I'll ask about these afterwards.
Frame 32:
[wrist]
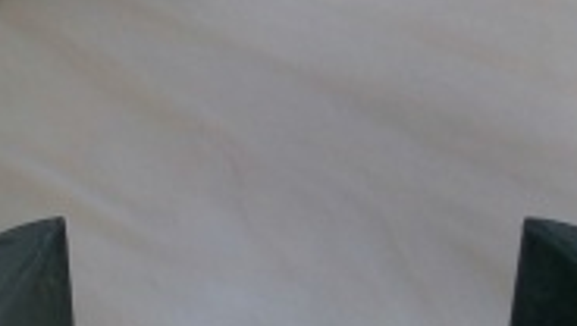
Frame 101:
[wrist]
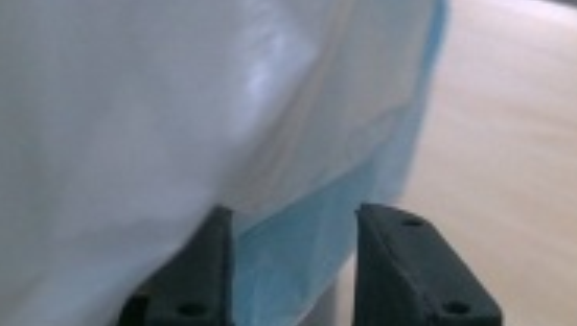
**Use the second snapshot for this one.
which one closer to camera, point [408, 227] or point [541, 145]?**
The nearer one is point [408, 227].

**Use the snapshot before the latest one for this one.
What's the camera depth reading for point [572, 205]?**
Maybe 17.0 cm.

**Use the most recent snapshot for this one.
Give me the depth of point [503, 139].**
Roughly 31.7 cm from the viewpoint.

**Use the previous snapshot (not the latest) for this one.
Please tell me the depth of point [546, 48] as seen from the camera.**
20.1 cm.

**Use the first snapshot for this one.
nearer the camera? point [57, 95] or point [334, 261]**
point [334, 261]

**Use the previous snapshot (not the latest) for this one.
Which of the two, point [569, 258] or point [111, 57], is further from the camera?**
My answer is point [111, 57].

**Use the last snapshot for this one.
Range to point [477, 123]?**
It's about 32.6 cm away.

